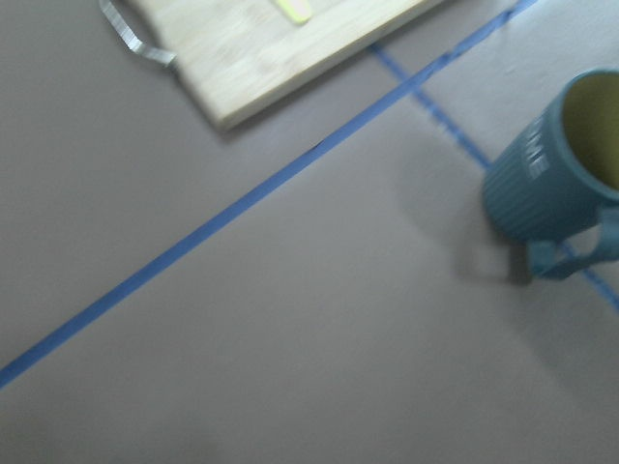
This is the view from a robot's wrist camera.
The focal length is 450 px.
the surface at x=34, y=192 → the surface at x=388, y=122 length:
260 millimeters.
the surface at x=34, y=192 depth estimate:
306 millimeters.
the surface at x=153, y=160 camera range:
321 millimeters.
the surface at x=388, y=122 depth value:
351 millimeters.
the surface at x=581, y=311 z-depth:
315 millimeters.
the surface at x=198, y=303 distance to camera:
292 millimeters.
distance camera to the surface at x=104, y=409:
267 millimeters.
